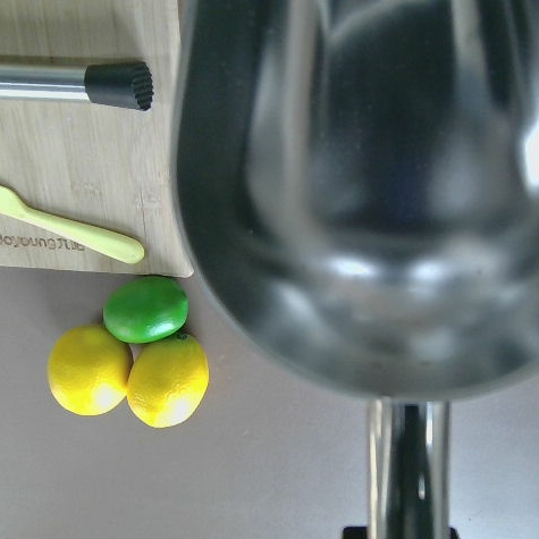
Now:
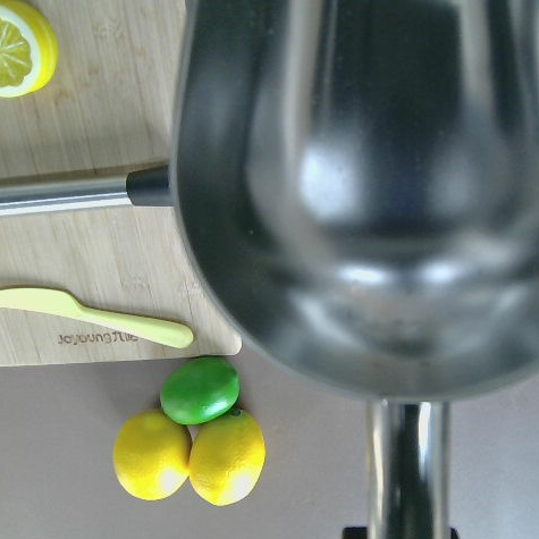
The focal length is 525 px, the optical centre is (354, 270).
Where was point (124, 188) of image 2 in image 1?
[82, 82]
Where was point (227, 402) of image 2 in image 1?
[174, 324]
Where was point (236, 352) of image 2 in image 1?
[188, 275]
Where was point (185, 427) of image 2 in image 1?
[127, 345]
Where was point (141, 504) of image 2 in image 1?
[74, 419]
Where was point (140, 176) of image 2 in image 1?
[101, 71]
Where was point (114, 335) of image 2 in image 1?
[58, 241]
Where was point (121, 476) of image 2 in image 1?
[55, 387]
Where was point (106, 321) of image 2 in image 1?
[51, 226]
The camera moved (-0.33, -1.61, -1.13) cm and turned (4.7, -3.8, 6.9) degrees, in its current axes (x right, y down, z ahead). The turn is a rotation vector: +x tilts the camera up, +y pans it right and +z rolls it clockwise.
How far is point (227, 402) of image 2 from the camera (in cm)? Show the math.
In image 1: (174, 324)
Lens distortion: small
Corrected for the turn = (174, 324) rotated by (-4.7, 3.8, -6.9) degrees = (220, 386)
Parallax in y = 386 − 402 = -16 px
Pixels from centre = 386 − 270 = 116 px
Depth = (focal length × move down − pixels from centre × move ahead) ÷ parallax = (525 × (-1.61) − 116 × (-1.13)) ÷ (-16) = (-845.25 − (-131.08)) ÷ (-16) = -714.17 ÷ (-16) = 44.6 cm
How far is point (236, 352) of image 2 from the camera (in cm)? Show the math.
In image 1: (188, 275)
Lens distortion: small
Corrected for the turn = (188, 275) rotated by (-4.7, 3.8, -6.9) degrees = (229, 335)
Parallax in y = 335 − 352 = -17 px
Pixels from centre = 335 − 270 = 65 px
Depth = (focal length × move down − pixels from centre × move ahead) ÷ parallax = (525 × (-1.61) − 65 × (-1.13)) ÷ (-17) = (-845.25 − (-73.45)) ÷ (-17) = -771.8 ÷ (-17) = 45.4 cm
